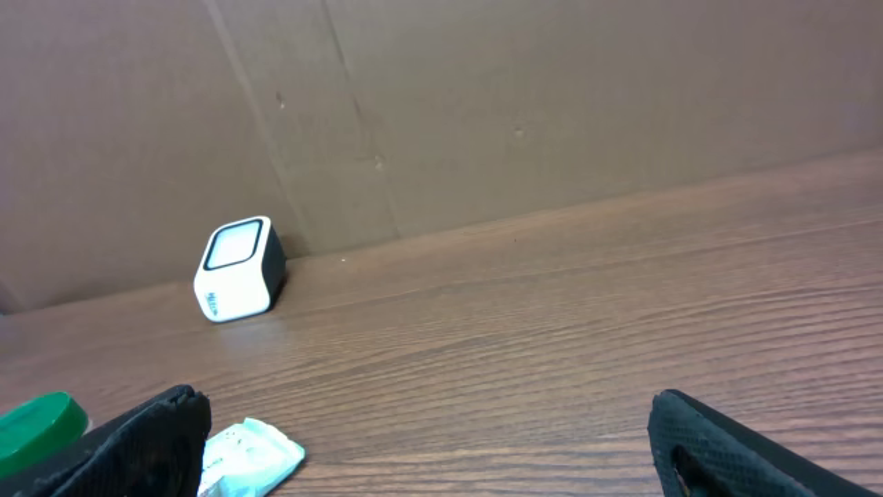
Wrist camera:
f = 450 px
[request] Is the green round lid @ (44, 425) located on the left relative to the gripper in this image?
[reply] yes
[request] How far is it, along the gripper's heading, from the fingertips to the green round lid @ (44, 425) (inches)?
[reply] about 6.2 inches
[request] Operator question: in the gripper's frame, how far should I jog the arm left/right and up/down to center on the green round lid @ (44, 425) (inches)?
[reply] 10.9 inches to the left, 6.8 inches down
